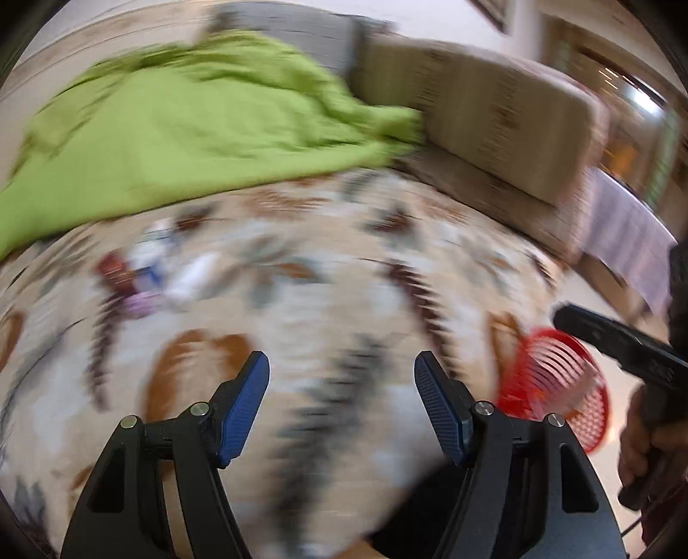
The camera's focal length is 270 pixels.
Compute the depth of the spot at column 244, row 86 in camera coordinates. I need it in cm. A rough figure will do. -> About 53 centimetres
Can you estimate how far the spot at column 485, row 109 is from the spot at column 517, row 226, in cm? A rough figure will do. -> About 32 centimetres
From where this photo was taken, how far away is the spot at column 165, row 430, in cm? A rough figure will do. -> About 6 centimetres
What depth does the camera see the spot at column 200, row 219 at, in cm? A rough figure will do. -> About 40 centimetres
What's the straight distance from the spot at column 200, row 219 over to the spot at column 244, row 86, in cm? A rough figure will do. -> About 44 centimetres
